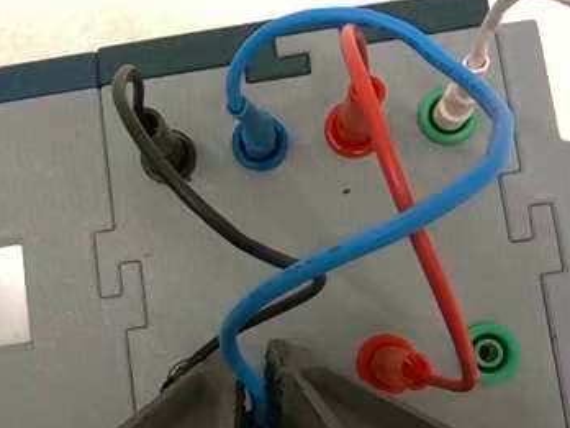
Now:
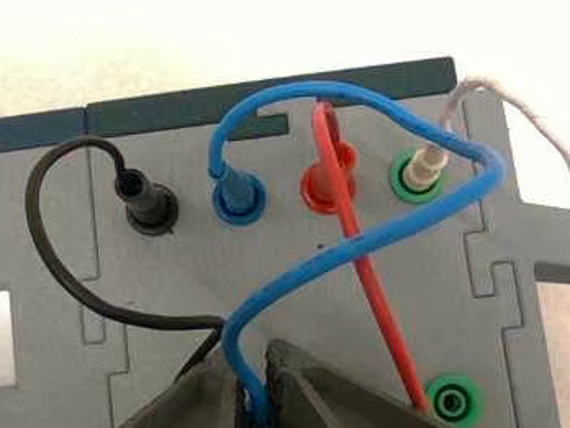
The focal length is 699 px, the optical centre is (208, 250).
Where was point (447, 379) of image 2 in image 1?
[483, 328]
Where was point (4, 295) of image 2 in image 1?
[16, 250]
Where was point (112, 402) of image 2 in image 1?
[130, 357]
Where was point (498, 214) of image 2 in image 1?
[535, 153]
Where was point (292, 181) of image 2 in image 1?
[315, 122]
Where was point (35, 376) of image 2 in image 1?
[50, 333]
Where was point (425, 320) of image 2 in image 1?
[458, 267]
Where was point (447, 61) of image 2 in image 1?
out of view
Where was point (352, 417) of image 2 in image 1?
on the gripper
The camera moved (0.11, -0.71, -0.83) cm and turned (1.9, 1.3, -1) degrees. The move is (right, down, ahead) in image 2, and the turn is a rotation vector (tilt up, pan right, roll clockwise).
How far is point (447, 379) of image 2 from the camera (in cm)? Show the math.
Match in image 1: (483, 328)
Lens distortion: small
With the camera's turn undone = (483, 328) rotated by (-1.9, -1.3, 1) degrees = (464, 355)
Disparity in y = 355 - 379 = -24 px
Pixels from centre = 355 - 250 = 105 px
Depth = (focal length * move down - pixels from centre * move ahead) / disparity = (699 * (-0.71) - 105 * (-0.83)) / (-24) = (-496.29 - (-87.15)) / (-24) = -409.14 / (-24) = 17.0 cm
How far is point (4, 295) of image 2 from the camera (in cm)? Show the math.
Match in image 1: (16, 250)
Lens distortion: small
With the camera's turn undone = (16, 250) rotated by (-1.9, -1.3, 1) degrees = (-1, 270)
Disparity in y = 270 - 295 = -25 px
Pixels from centre = 270 - 250 = 20 px
Depth = (focal length * move down - pixels from centre * move ahead) / disparity = (699 * (-0.71) - 20 * (-0.83)) / (-25) = (-496.29 - (-16.6)) / (-25) = -479.69 / (-25) = 19.2 cm
